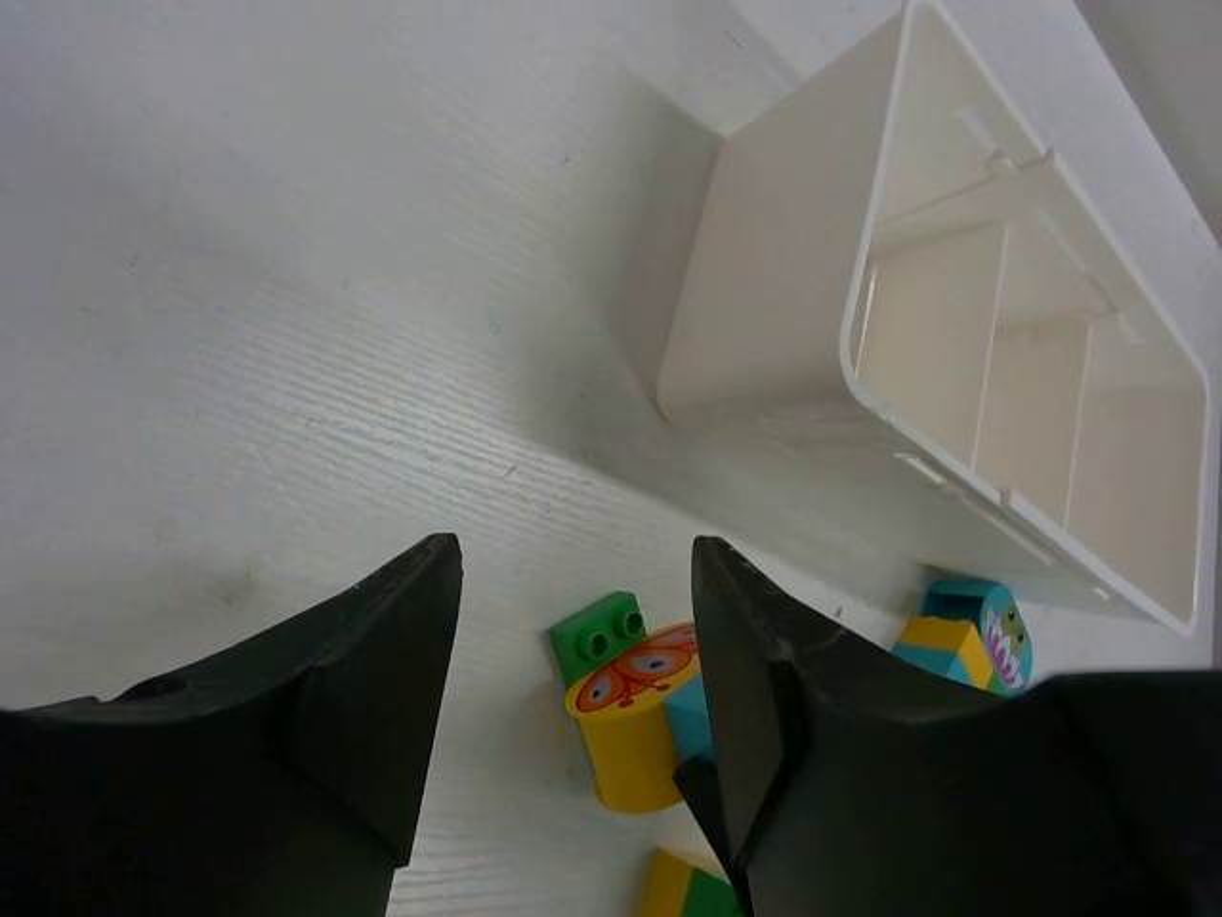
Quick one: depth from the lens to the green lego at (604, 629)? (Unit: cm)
Estimated at 24.7 cm.
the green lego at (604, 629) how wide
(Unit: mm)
Approximately 18 mm.
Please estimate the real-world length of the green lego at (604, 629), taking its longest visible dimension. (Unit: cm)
3.4 cm, roughly.
